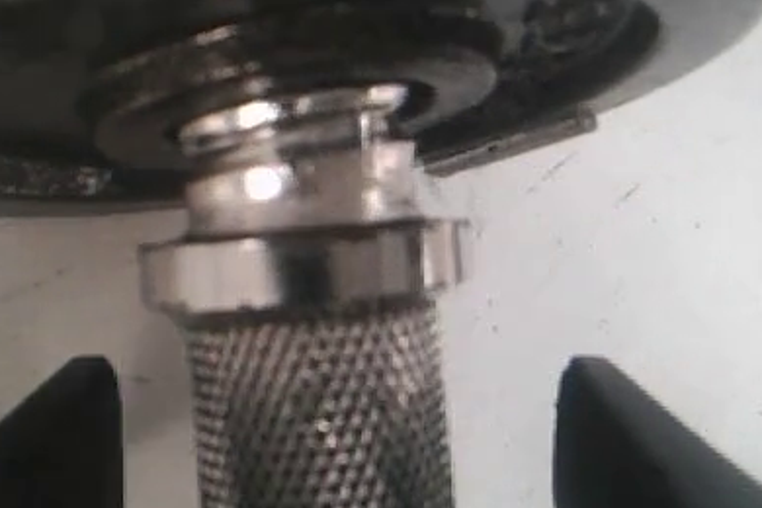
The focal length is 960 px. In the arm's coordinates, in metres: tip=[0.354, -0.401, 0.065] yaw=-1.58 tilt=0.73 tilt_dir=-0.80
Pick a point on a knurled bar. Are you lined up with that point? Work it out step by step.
Knurled bar: at (321, 485)
Going straight down, the gripper lands at: (246, 407)
Gap right in the picture ≈ -0.022 m (measured in the arm's xy plane; from this camera angle, the point appears right of the landing spot)
Gap up in the picture ≈ 0.001 m
Picture right, in the arm's axes = (cos(yaw), sin(yaw)) = (cos(-1.58), sin(-1.58)) = (-0.009, -1.000)
Picture up, in the arm's axes = (-sin(yaw), cos(yaw)) = (1.000, -0.009)
Move = gap right × picture right + gap up × picture up = -0.022 × (-0.009, -1.000) + 0.001 × (1.000, -0.009) = (0.001, 0.022) m
Goal = tip + move = (0.354, -0.401) + (0.001, 0.022) = (0.355, -0.379) m
Distance to move = √(0.001² + 0.022²) = 0.022 m
Lined up (within 0.02 m)? 0.022 ≥ 0.02, so no
